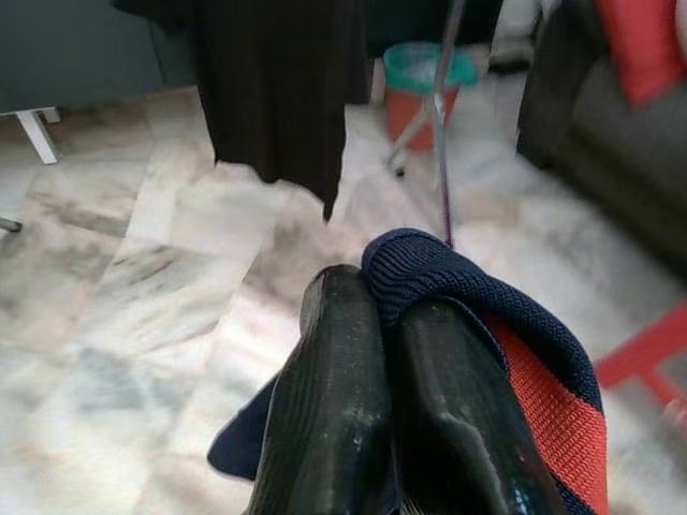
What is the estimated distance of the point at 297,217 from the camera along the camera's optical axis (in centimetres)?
120.7

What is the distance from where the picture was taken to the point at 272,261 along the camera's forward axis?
1.099 m

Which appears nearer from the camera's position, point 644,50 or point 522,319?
point 522,319

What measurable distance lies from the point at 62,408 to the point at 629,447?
1110 mm

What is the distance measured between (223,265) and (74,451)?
48.1cm

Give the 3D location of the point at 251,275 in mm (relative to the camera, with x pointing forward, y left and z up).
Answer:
(1066, 230, -49)

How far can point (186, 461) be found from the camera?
79.3cm

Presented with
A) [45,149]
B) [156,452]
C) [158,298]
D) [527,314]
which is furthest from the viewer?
[45,149]

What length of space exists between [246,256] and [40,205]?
62.4 centimetres

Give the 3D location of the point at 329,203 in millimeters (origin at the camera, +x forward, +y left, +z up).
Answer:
(1021, 40, 121)

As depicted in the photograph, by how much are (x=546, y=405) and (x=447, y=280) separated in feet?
0.103

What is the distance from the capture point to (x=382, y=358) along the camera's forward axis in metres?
0.062

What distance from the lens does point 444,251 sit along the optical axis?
3.21 inches

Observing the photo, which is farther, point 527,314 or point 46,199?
point 46,199

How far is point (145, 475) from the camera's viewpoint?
780 millimetres

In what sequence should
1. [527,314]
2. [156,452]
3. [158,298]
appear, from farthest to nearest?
[158,298]
[156,452]
[527,314]

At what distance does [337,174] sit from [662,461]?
855 millimetres

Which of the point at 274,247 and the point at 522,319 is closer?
the point at 522,319

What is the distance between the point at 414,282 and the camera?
7.2 centimetres

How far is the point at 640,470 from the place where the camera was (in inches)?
32.58

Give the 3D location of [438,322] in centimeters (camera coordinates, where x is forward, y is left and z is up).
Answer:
(6.7, -1.4, -1.0)

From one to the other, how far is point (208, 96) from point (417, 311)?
0.985 metres

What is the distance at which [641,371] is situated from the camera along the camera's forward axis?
2.750 ft
